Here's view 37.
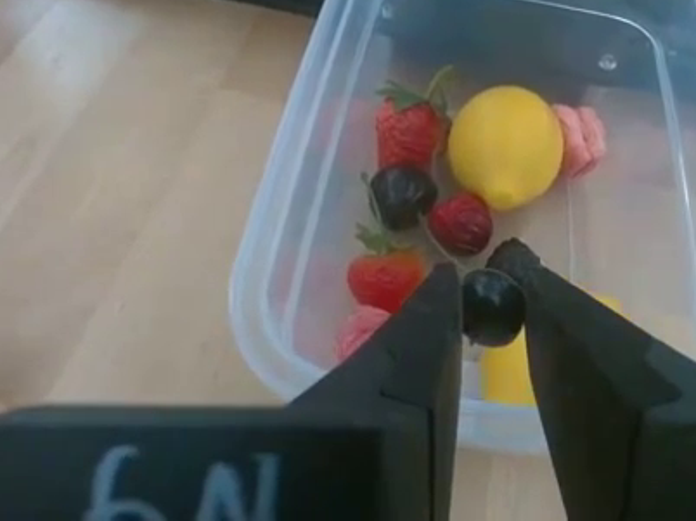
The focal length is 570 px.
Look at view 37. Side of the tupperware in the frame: right.
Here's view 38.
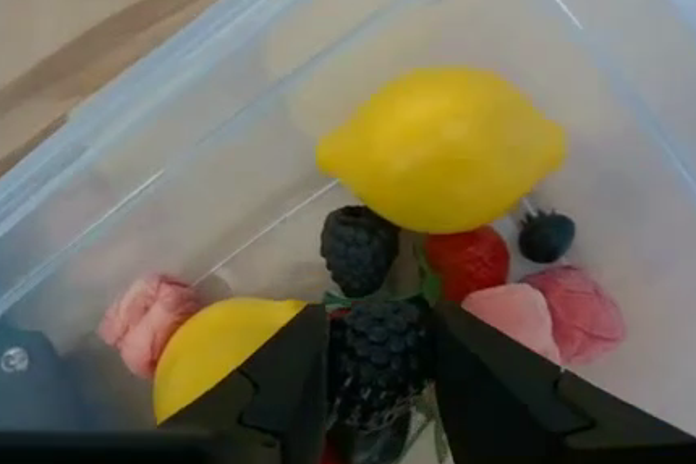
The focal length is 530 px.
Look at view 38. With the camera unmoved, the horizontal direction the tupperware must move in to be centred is right.
